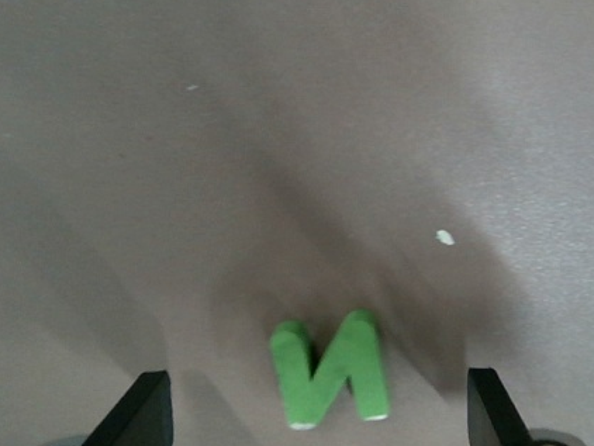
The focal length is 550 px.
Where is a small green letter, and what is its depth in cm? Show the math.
Position in the image: (310, 390)
Opposite edges: (277, 379), (380, 362)
Span in the image = sqrt((380 - 277)^2 + (379 - 362)^2) = 104 px
True span: about 2.9 cm
Depth = focal length * true span / span in the image = 550 * 2.9 / 104 = 15.3 cm
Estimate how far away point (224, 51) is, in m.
0.143
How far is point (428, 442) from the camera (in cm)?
16.1
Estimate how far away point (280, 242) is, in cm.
15.2
